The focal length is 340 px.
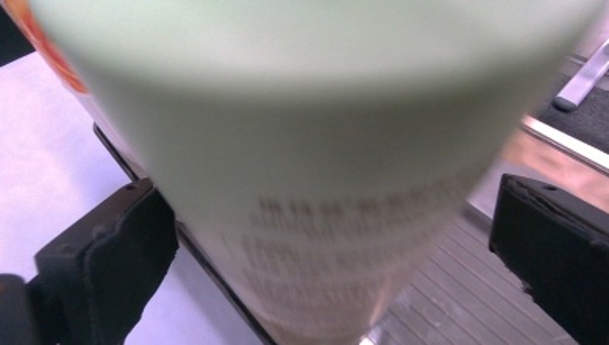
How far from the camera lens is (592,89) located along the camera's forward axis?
1132 mm

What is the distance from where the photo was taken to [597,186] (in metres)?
0.155

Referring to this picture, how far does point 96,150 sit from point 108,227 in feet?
0.782

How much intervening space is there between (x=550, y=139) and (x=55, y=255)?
192 mm

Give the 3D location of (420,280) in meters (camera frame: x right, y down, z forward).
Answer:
(0.068, 0.063, 0.199)

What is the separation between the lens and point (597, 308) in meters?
0.063

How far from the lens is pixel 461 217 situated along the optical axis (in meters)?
0.220

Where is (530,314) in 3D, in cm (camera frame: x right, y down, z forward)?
(12.3, 7.8, 18.7)

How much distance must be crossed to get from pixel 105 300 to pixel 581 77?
1.492 m

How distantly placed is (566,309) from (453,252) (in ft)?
0.479

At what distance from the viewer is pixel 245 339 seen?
0.608 ft

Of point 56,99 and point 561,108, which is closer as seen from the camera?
point 56,99

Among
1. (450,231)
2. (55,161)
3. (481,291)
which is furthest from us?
(55,161)

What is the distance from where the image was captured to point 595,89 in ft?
3.716

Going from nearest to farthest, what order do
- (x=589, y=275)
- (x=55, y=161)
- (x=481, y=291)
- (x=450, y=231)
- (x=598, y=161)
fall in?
1. (x=589, y=275)
2. (x=598, y=161)
3. (x=481, y=291)
4. (x=450, y=231)
5. (x=55, y=161)

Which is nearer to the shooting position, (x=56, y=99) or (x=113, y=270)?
(x=113, y=270)

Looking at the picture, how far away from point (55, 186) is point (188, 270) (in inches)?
5.09

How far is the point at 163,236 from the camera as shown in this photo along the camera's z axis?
0.082 meters

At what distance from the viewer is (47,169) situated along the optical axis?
256 millimetres

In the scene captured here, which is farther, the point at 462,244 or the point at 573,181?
the point at 462,244

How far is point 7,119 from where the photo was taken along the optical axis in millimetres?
288

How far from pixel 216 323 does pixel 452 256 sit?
0.471 feet

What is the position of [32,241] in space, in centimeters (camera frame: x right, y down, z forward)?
(-18.1, 4.6, 22.3)
